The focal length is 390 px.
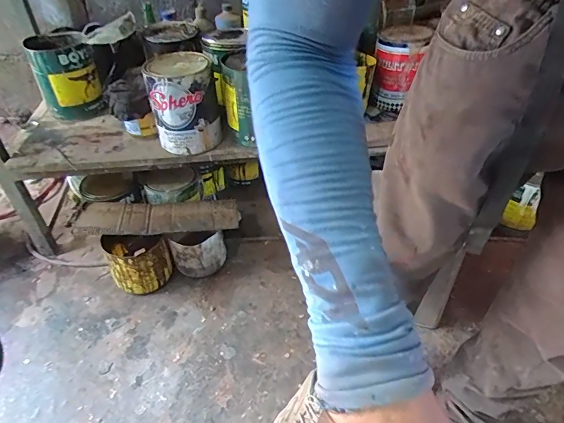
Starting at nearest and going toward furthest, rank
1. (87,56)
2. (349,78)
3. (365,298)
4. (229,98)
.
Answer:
1. (365,298)
2. (349,78)
3. (229,98)
4. (87,56)

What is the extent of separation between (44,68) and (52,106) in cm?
11.3

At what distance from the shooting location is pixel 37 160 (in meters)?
0.985

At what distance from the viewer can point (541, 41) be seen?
0.374 metres

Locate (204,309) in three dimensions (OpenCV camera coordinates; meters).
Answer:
(-0.211, 0.267, 1.064)

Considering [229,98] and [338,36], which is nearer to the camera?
[338,36]

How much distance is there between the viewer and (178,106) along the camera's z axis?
3.030 feet

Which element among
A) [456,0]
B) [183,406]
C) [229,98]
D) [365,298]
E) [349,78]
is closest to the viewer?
[365,298]

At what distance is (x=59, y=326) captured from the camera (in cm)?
102.2

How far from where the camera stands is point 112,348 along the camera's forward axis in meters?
0.971

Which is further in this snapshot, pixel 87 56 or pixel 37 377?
pixel 87 56

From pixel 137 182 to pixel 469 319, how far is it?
1052 millimetres

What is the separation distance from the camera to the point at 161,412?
85.4 centimetres

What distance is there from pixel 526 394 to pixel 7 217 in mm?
1549

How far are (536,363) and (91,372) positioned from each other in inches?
35.98

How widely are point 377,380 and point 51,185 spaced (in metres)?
1.524

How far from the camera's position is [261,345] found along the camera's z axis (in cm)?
96.9

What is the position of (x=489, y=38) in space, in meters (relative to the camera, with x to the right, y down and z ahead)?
(0.217, -0.181, 0.407)

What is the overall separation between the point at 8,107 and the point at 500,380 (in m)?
1.643

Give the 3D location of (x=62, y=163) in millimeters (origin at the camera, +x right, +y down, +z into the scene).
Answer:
(-568, -123, 1010)

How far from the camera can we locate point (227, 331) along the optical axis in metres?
1.007

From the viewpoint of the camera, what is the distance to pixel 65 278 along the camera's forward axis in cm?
115.3

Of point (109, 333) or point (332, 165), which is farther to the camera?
point (109, 333)
